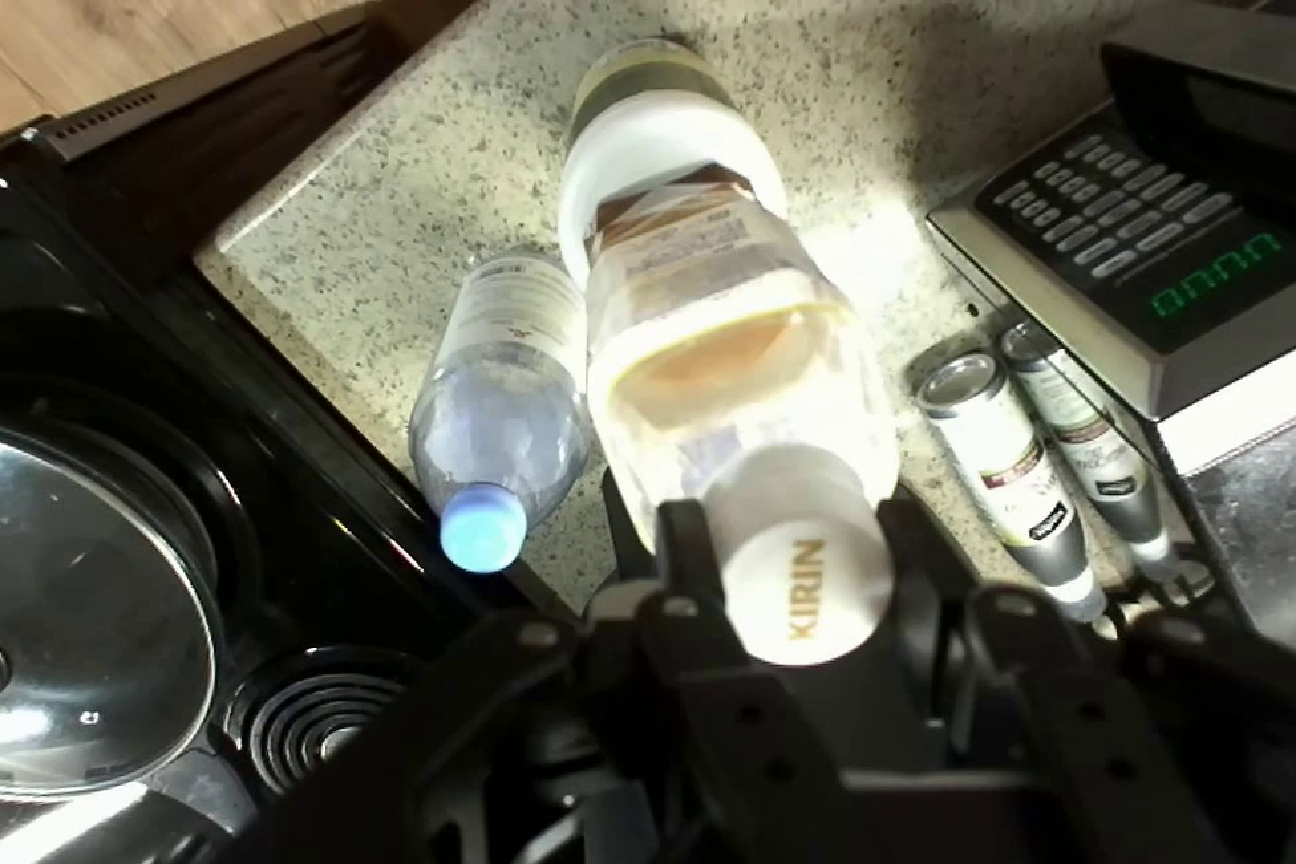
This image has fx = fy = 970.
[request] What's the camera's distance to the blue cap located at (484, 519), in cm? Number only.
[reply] 36.2
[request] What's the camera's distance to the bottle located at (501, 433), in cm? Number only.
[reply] 40.2
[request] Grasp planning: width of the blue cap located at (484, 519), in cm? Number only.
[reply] 3.2
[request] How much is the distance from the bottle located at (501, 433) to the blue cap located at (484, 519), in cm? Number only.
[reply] 5.2
